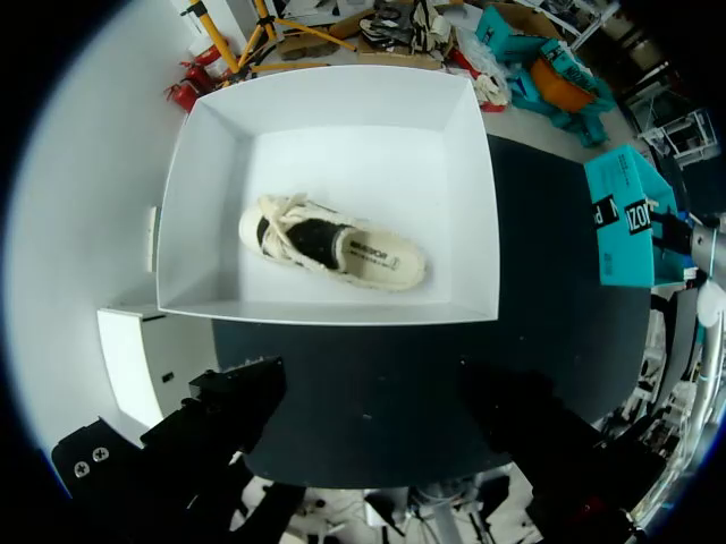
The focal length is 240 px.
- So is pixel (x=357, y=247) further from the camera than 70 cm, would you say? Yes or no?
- no
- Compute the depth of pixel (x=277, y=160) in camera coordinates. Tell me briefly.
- Roughly 33.8 cm from the viewpoint.
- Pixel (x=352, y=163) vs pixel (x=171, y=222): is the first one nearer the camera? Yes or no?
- no
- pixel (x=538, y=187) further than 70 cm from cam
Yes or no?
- no
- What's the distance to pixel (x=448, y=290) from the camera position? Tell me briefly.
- Estimated at 34.4 cm.
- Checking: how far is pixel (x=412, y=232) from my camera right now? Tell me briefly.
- Roughly 34.2 cm.
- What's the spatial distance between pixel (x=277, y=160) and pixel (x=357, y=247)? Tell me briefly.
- approx 20.6 cm
